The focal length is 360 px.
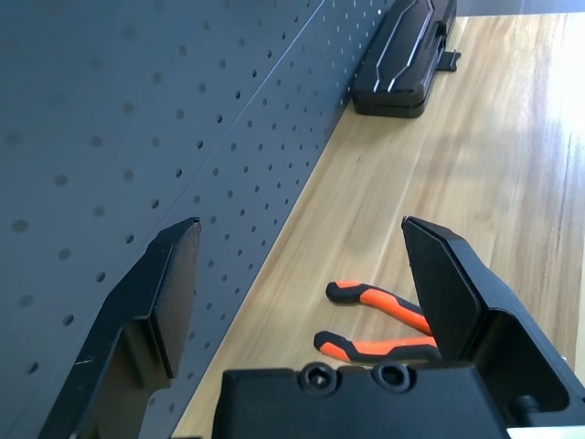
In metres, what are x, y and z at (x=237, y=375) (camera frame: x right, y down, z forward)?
(-0.009, 0.026, 0.062)

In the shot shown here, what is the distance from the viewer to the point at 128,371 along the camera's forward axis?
0.255 ft

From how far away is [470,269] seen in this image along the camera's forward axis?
9.2 centimetres

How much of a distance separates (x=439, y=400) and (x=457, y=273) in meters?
0.044

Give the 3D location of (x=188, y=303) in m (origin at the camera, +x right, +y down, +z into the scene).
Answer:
(-0.032, 0.025, 0.111)

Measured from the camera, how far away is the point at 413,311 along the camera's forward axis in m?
0.277

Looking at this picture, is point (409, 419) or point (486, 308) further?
point (486, 308)

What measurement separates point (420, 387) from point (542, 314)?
0.269 meters

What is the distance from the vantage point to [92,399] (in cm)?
6.3

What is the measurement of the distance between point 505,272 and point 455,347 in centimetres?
24.1

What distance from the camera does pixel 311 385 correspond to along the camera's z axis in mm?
60

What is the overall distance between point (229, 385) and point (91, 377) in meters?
0.027

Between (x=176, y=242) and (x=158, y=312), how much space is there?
2.6 centimetres

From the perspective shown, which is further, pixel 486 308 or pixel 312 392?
pixel 486 308

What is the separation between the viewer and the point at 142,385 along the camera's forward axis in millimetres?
85

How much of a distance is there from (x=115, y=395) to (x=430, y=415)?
0.194ft

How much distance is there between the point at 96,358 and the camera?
2.73 inches

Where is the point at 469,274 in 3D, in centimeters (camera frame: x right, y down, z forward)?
(4.5, 1.3, 9.1)

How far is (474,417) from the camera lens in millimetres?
56

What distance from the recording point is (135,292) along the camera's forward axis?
85 millimetres
